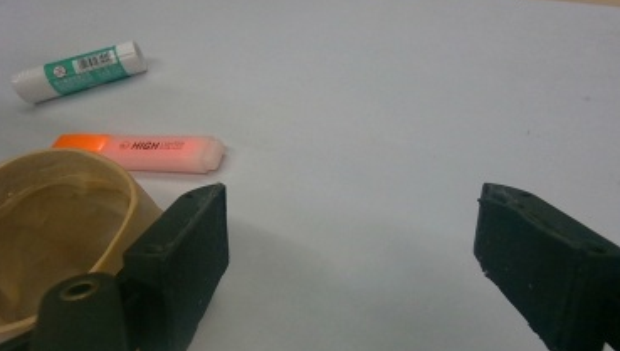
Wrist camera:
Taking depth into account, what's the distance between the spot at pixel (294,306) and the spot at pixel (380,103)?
My estimate is 14.8 centimetres.
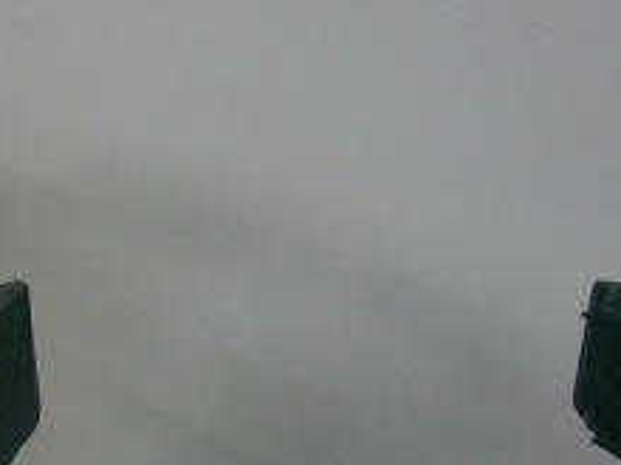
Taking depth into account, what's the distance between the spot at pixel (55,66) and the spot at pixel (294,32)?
My estimate is 7.9 centimetres.
